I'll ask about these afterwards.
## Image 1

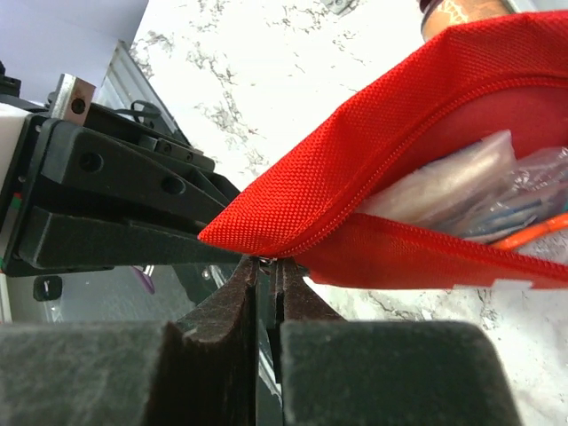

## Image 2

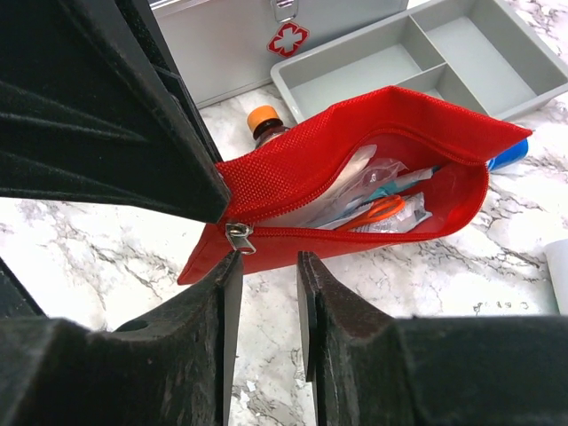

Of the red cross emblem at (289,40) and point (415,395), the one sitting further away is the red cross emblem at (289,40).
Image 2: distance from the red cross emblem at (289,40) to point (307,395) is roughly 30 cm
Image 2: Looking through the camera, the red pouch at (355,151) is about 16 cm away.
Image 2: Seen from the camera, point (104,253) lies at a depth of 31 cm.
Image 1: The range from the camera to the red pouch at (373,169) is 13 cm.
